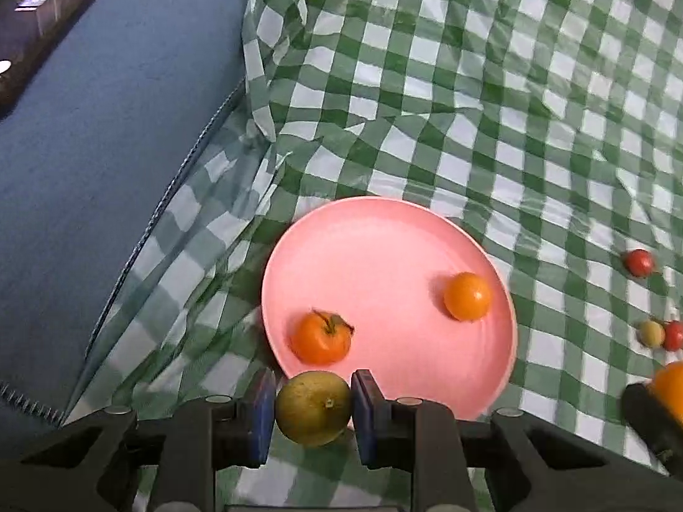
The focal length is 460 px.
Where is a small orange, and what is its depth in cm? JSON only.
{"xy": [466, 296], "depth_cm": 34.0}
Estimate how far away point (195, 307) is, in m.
0.31
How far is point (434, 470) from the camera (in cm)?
7.1
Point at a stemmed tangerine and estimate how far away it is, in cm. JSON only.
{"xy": [322, 338], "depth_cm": 30.0}
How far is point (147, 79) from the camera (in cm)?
26.8
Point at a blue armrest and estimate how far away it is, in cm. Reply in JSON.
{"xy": [36, 176], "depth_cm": 20.1}
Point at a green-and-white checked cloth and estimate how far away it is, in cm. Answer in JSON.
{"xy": [514, 71], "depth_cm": 49.0}
